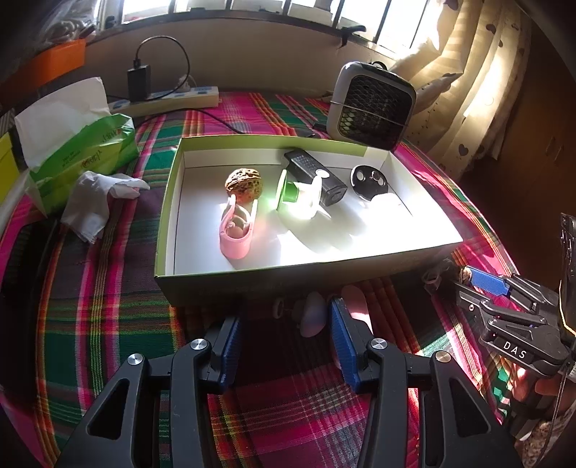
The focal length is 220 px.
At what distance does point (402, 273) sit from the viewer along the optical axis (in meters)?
0.17

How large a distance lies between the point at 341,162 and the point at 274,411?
24.4 centimetres

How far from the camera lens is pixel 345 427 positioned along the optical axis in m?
0.09

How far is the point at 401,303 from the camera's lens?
0.497 feet

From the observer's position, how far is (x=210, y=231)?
0.508 ft

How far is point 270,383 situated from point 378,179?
0.677 ft

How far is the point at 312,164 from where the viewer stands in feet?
0.64

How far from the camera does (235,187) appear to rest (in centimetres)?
16.2

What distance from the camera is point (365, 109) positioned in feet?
0.81

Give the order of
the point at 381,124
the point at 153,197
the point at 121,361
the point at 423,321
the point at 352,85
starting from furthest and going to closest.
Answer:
the point at 381,124
the point at 352,85
the point at 153,197
the point at 423,321
the point at 121,361

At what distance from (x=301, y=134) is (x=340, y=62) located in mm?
391

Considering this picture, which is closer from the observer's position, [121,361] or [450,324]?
[121,361]

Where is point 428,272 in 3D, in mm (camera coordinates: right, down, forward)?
(124, 24, 167)

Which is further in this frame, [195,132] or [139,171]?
[195,132]

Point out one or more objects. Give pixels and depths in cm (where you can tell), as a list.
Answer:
- tissue pack [83, 144]
- black disc [367, 180]: 21.3 cm
- pink case [236, 230]: 14.0 cm
- small grey fan heater [373, 106]: 24.2 cm
- open green-sided box [167, 203]: 12.6 cm
- walnut [244, 183]: 16.3 cm

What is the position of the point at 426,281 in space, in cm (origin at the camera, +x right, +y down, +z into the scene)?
(11.7, 3.1, 16.0)

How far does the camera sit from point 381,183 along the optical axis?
0.715ft

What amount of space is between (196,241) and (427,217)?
0.22 m
